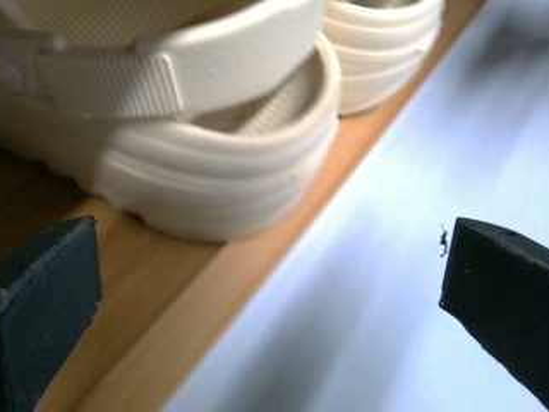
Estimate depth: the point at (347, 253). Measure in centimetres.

Approximately 15.6cm.

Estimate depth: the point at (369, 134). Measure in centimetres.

Approximately 18.7cm.

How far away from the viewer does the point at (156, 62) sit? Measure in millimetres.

Approximately 87mm.

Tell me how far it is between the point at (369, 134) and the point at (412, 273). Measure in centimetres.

Approximately 7.0cm.

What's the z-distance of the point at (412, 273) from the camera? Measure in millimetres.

Approximately 156mm.

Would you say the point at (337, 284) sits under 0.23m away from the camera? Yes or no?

Yes.

